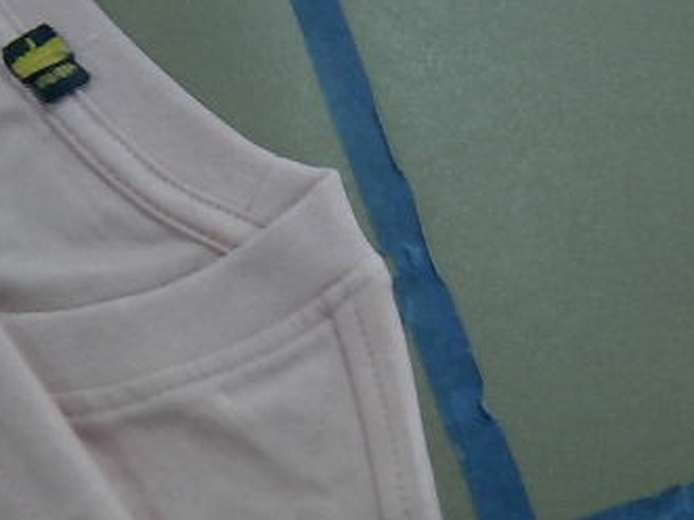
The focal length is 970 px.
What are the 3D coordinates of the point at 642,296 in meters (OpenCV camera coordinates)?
(0.056, 0.007, 0.188)

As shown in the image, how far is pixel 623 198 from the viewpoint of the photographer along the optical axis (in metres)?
0.196

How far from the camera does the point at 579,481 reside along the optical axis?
0.569 feet

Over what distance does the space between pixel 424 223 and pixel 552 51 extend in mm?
48

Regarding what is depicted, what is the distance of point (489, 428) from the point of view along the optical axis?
177 mm

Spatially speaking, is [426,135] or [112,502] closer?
[112,502]

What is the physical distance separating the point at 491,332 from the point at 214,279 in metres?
0.053

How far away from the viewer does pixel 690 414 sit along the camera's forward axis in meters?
0.179

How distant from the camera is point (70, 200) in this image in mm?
190

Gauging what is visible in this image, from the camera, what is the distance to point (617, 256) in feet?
0.627

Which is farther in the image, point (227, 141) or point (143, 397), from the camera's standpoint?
point (227, 141)

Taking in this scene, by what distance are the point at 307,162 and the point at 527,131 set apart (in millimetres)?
45

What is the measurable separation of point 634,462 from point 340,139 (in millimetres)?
84

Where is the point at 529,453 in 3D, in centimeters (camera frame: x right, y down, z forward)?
(3.3, 3.5, 17.5)

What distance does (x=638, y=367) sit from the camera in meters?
0.182

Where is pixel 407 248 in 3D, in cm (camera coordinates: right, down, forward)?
(1.2, -0.2, 19.0)

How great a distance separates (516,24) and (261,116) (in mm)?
58

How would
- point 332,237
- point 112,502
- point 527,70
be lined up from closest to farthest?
point 112,502 < point 332,237 < point 527,70

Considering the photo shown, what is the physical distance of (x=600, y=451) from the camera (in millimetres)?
176

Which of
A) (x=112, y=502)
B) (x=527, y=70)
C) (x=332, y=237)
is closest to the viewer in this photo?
(x=112, y=502)

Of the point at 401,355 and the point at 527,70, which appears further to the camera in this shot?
the point at 527,70

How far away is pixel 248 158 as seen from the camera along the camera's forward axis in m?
0.195

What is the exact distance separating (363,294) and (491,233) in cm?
2.9
